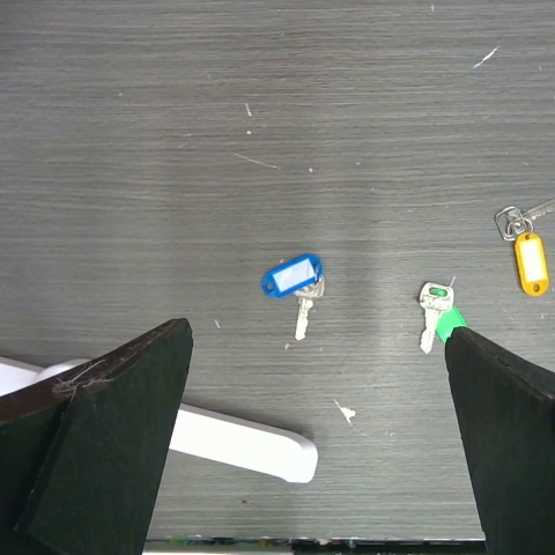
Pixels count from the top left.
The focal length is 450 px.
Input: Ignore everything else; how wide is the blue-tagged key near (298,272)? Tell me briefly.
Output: It's about 23 mm across.
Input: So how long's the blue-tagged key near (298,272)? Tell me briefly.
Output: Around 49 mm, longest side.
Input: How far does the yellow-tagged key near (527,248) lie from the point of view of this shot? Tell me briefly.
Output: 339 mm or so.
